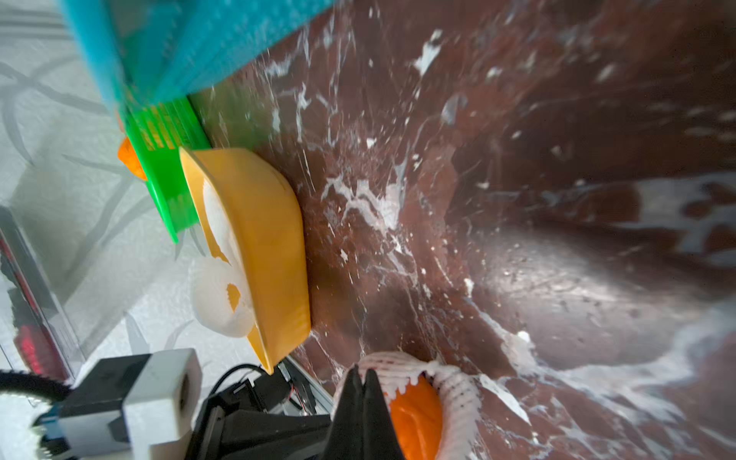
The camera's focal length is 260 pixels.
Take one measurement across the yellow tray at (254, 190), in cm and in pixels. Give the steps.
Real size ≈ 21.7 cm
Edge pixels: (227, 149), (294, 348)
Size in the image = √((294 - 227)² + (348 - 149)²) = 210 px
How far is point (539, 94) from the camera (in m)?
0.084
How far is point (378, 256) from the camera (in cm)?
17.9
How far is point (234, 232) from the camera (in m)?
0.194
